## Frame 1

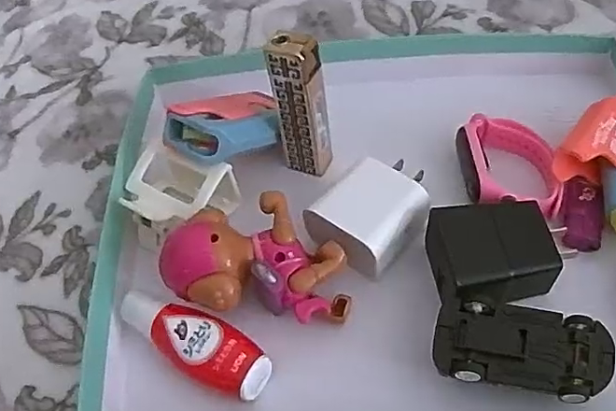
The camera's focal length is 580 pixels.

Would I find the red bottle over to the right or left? Left.
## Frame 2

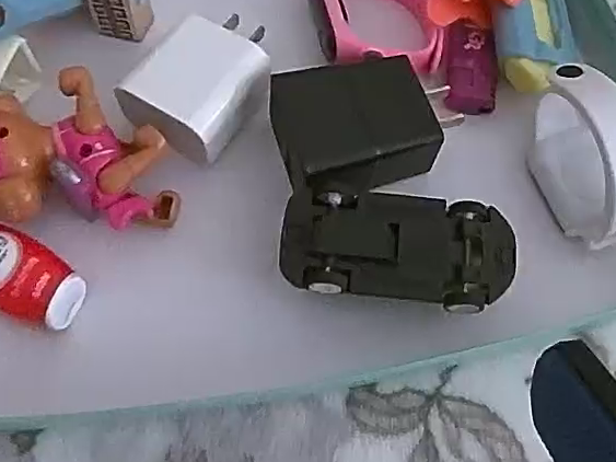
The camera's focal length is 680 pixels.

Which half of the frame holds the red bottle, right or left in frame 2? Left.
